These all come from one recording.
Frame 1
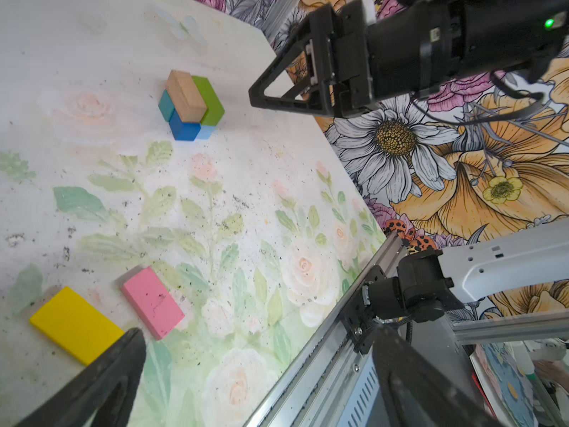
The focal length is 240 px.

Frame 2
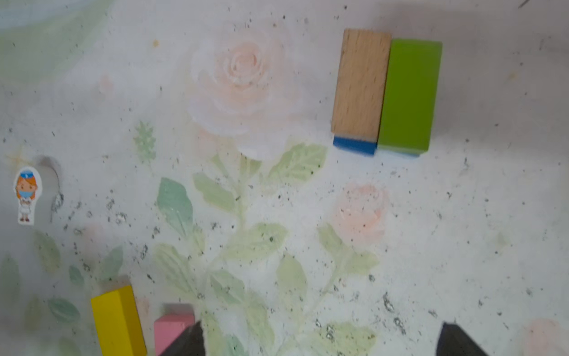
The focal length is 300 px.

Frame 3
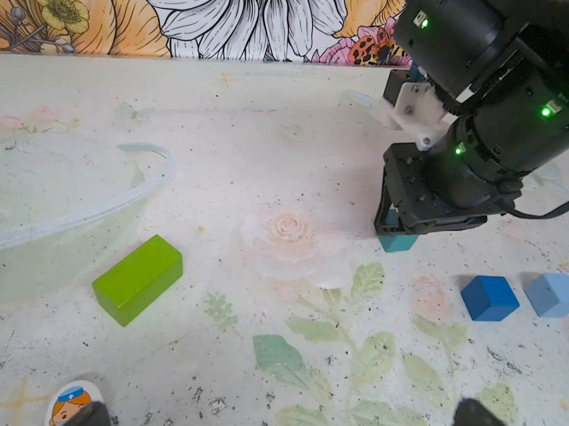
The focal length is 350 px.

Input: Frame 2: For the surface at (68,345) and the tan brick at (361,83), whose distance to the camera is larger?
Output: surface at (68,345)
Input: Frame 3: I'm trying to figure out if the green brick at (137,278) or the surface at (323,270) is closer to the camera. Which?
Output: green brick at (137,278)
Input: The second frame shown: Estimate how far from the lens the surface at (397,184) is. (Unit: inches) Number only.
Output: 9.0
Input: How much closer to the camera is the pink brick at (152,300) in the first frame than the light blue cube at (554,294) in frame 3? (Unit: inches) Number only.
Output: 4.6
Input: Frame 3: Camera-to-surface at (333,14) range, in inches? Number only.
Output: 23.8
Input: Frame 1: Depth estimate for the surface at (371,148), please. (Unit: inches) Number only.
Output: 28.4
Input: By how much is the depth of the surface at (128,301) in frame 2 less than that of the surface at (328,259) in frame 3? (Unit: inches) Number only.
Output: 2.3
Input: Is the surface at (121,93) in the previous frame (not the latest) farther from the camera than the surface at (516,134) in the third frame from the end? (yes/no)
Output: No.
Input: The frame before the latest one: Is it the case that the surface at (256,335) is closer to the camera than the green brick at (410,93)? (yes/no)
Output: No.
